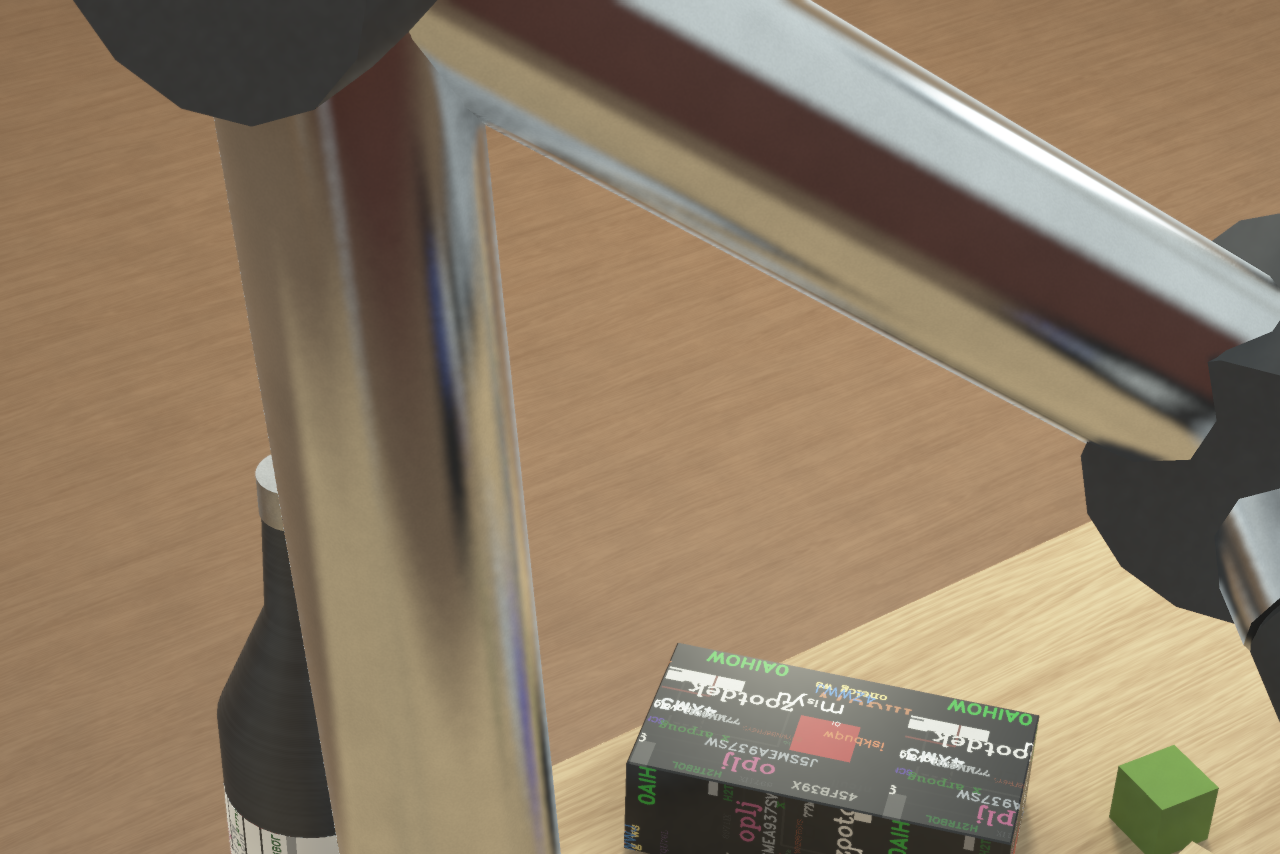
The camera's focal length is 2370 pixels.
**Which is at a greater distance from the camera, pixel (921, 606) or the box @ (820, 765)?**
pixel (921, 606)

**Could you estimate how far the block @ (1163, 801) is from the camera?**
about 44.6in

**Pixel (103, 300) closer than 70in to the lens?**
no

**How far back from the lens is pixel (975, 618)?**
about 51.0in

**Is distance camera to pixel (212, 139) smaller than 300in?**
yes

